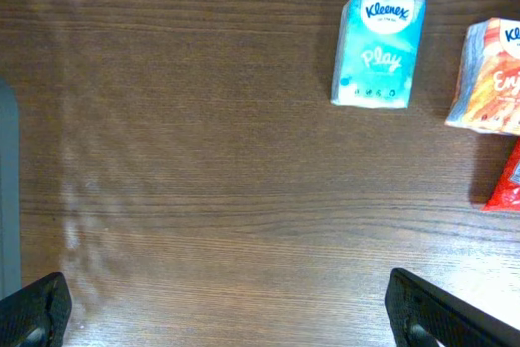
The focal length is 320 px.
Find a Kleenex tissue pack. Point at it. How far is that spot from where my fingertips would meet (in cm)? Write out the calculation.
Where the fingertips would meet: pixel (226, 288), depth: about 9.5 cm
Kleenex tissue pack: pixel (383, 19), depth: about 22.6 cm
Forward = object depth - fingertip depth = 22.6 - 9.5 = 13.1 cm
Right of the fingertips: about 10.9 cm
Down from the fingertips: about -14.3 cm
Straight-line distance = sqrt(forward^2 + right^2 + down^2) = sqrt(13.1^2 + 10.9^2 + (-14.3)^2) = 22.2 cm
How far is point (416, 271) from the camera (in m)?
0.29
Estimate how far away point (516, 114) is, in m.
0.23
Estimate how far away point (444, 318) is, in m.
0.07
